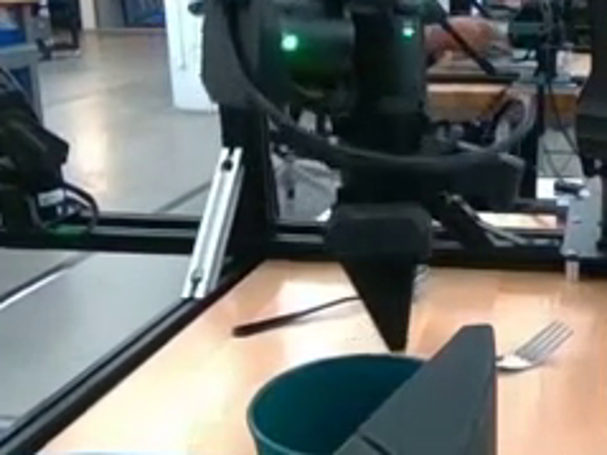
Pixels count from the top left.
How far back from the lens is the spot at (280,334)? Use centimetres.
Maybe 65.1 centimetres.
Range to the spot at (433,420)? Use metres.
Depth: 0.074 metres.
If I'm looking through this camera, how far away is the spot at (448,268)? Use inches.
That's 29.7 inches.
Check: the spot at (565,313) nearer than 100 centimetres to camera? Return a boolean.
True
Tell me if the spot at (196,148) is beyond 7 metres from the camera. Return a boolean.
False
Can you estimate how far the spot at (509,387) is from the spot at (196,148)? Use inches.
Estimated: 132.0 inches.
